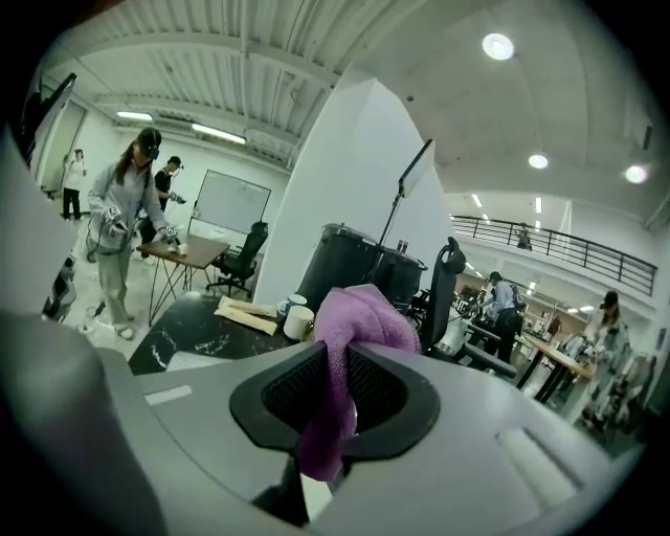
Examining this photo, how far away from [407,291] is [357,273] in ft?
2.792

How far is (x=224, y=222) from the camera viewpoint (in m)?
2.456

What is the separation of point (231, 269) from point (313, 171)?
168.4cm

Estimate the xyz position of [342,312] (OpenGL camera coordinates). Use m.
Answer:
(0.004, -0.034, -0.110)

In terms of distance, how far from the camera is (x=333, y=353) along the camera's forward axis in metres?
0.098

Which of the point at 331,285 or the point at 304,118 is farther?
the point at 304,118

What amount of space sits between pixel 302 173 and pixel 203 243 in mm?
1421

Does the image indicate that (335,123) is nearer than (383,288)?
Yes

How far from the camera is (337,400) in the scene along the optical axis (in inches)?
3.75

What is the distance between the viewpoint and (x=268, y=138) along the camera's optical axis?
2.456m

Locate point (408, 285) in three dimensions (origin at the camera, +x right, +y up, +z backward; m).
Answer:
(0.843, -0.246, -1.778)

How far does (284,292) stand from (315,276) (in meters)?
0.371

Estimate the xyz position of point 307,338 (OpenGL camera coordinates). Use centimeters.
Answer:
(-8.6, -20.8, -41.7)

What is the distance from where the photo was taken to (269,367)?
0.215 ft

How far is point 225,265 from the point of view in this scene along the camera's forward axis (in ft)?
5.857

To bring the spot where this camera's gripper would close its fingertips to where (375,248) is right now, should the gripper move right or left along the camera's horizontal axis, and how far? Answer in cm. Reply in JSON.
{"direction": "right", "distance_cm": 32.6}

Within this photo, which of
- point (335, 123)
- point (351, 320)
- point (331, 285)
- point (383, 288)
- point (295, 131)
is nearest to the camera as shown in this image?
point (351, 320)

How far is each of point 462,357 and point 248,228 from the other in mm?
3352

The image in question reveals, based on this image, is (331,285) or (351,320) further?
(331,285)

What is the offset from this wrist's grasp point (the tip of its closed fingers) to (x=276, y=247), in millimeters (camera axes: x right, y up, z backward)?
(-353, 154, -794)

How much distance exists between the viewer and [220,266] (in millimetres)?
1777

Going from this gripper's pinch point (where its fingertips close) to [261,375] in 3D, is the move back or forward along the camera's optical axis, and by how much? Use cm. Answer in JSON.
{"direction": "back", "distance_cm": 4.7}

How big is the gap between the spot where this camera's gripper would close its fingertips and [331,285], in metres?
1.197

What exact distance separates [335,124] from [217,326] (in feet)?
4.089

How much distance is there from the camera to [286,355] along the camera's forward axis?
8.0 centimetres

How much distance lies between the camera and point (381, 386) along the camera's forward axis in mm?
70

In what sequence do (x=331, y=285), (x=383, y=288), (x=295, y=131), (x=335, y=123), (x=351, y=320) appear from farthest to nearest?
(x=295, y=131) > (x=383, y=288) > (x=331, y=285) > (x=335, y=123) > (x=351, y=320)
